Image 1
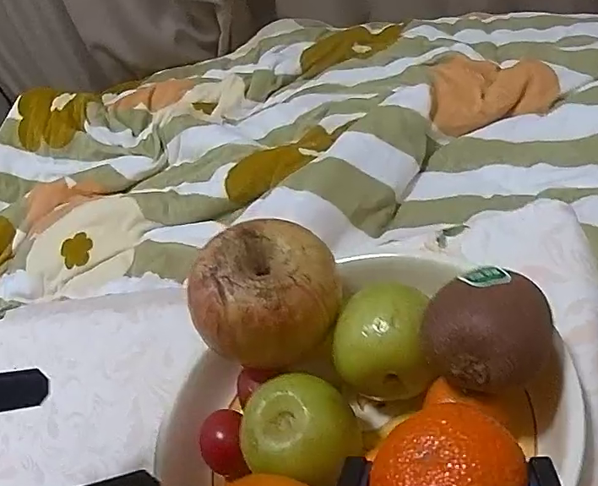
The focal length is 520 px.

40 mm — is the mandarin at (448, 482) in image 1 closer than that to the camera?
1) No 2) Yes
1
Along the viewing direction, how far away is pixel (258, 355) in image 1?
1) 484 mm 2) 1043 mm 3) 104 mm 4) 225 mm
4
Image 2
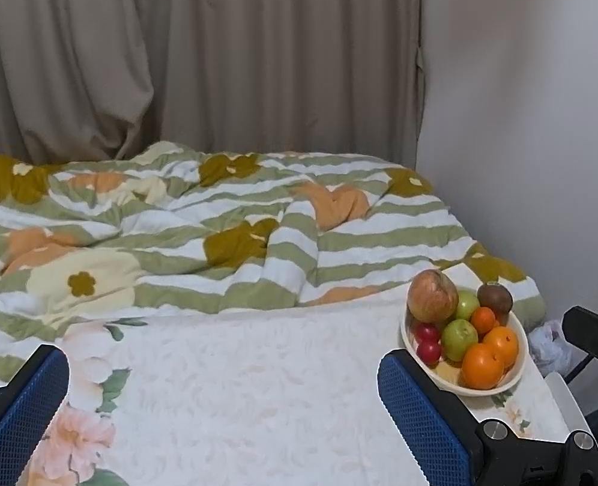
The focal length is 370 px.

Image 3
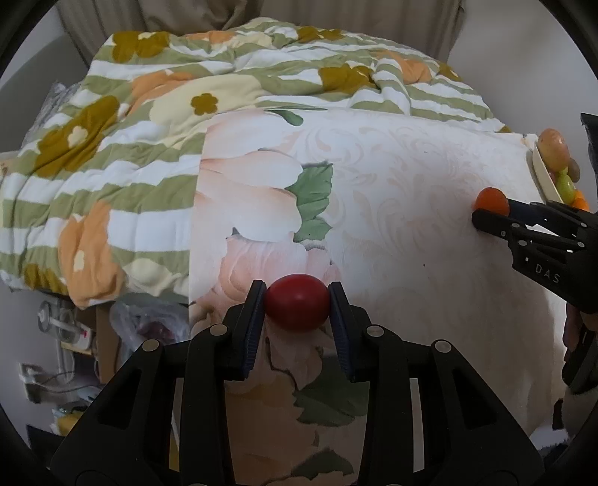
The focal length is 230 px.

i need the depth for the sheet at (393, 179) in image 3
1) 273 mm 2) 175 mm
2
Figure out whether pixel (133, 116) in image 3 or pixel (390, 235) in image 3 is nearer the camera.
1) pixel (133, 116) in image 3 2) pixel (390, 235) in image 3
2
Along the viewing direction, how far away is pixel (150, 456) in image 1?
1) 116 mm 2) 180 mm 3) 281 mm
3
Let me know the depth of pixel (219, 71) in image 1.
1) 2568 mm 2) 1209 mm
2
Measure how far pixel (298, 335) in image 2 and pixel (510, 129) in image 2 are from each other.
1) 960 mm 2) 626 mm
1
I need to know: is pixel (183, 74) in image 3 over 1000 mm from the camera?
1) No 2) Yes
1
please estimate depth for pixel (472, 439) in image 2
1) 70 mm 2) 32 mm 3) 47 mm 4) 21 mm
1
